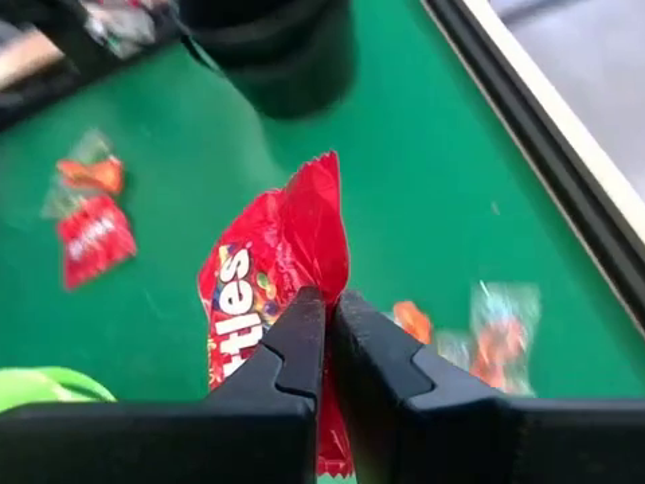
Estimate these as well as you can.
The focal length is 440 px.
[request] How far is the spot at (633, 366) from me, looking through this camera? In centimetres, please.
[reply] about 26 centimetres
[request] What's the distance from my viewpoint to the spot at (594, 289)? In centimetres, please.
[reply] about 28 centimetres
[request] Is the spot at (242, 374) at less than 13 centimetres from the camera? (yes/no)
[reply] yes
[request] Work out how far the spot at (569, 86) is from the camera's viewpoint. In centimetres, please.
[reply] about 127 centimetres
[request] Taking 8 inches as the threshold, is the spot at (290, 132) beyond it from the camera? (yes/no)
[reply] yes
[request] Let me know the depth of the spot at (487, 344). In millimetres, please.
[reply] about 277 millimetres
